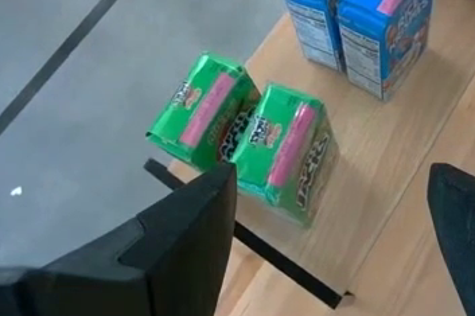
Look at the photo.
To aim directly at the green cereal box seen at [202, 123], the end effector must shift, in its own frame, down.
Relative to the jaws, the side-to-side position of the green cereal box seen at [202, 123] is 0.07 m to the left.
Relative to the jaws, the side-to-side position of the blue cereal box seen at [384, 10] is 0.05 m to the right.
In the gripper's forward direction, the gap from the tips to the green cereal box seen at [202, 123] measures 0.17 m.
